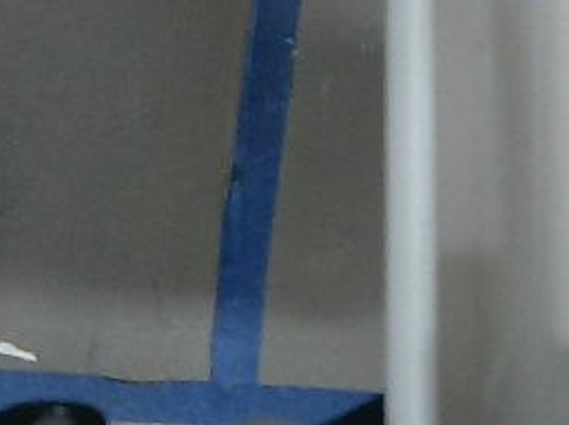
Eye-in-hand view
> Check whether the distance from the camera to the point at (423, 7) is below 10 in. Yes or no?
yes
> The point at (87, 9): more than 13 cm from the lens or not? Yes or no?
yes
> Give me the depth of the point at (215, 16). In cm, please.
21.4 cm
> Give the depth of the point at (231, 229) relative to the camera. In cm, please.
22.3 cm
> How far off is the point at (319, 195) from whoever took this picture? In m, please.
0.222 m
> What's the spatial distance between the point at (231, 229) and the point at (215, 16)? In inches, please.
1.8 in
